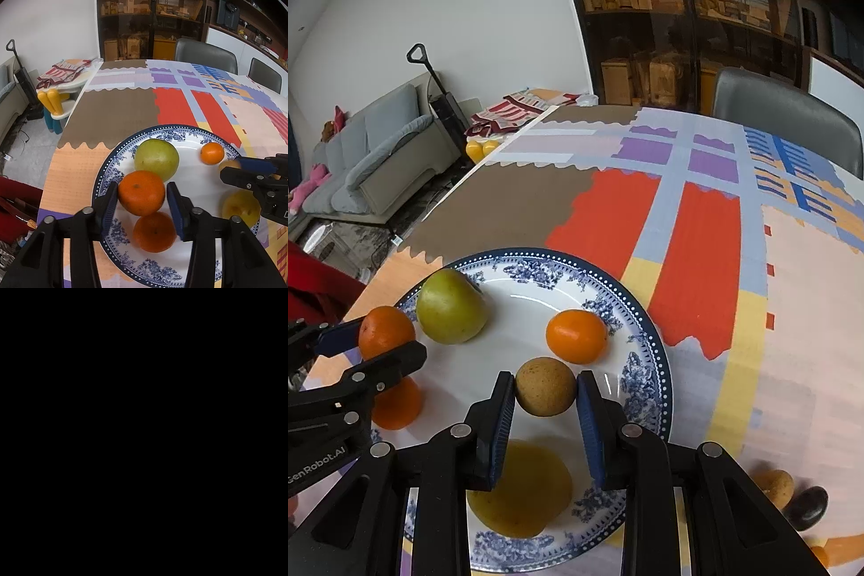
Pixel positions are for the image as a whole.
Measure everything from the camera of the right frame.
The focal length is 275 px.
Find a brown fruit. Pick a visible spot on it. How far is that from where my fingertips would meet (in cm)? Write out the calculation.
Where the fingertips would meet: at (547, 381), depth ≈ 12.9 cm
Brown fruit: at (545, 387), depth ≈ 10.4 cm
Forward = object depth − fingertip depth = 10.4 − 12.9 = -2.5 cm
Right of the fingertips ≈ -0.1 cm
Down from the fingertips ≈ -0.4 cm
Total distance = √(forward² + right² + down²) = √((-2.5)² + (-0.1)² + (-0.4)²) = 2.5 cm
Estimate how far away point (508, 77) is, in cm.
118.3
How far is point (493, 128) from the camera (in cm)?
97.0
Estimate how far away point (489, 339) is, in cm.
18.0
